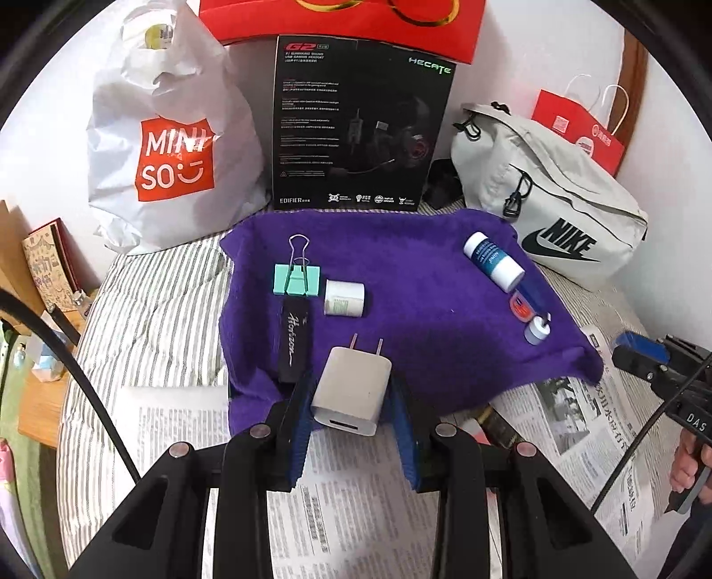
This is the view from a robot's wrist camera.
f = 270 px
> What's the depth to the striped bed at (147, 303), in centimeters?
22.5 cm
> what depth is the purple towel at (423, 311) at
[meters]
0.251 m
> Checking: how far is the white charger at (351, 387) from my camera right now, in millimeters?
103 mm
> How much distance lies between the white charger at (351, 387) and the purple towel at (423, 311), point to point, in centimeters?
16.6 cm
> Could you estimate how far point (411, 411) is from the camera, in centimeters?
8.9 cm
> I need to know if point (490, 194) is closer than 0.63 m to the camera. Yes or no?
Yes
